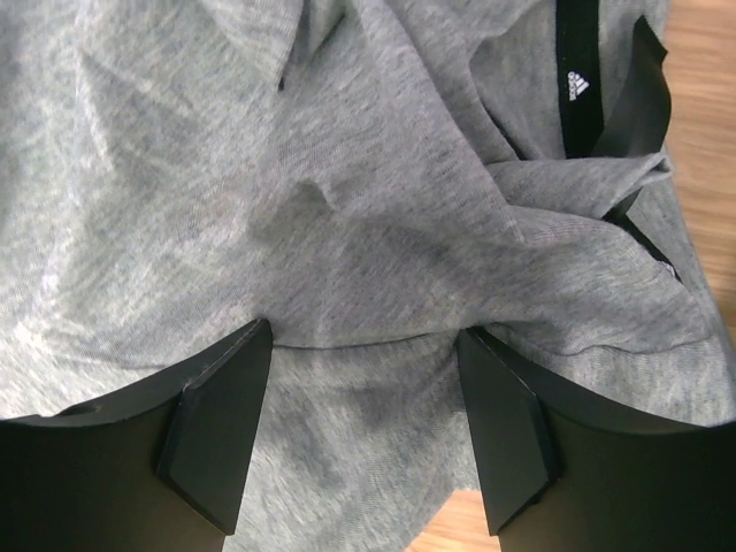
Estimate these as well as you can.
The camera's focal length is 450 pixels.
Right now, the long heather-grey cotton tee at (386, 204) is 5 cm from the gripper tips.
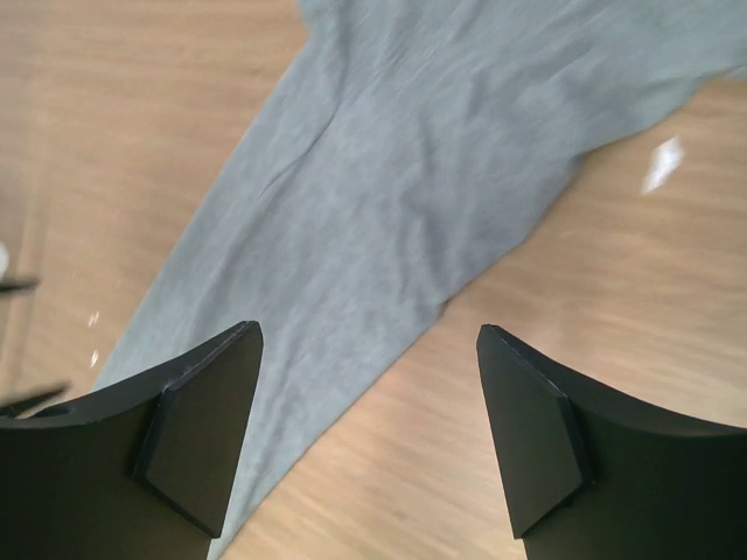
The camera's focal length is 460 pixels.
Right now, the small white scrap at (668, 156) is 21 cm from the gripper tips.
